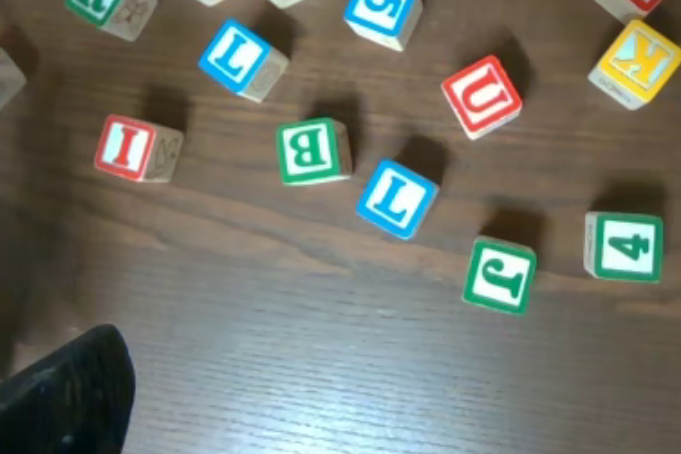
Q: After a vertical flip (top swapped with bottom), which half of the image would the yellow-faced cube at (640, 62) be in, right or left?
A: right
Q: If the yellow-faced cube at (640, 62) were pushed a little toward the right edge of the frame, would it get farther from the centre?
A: yes
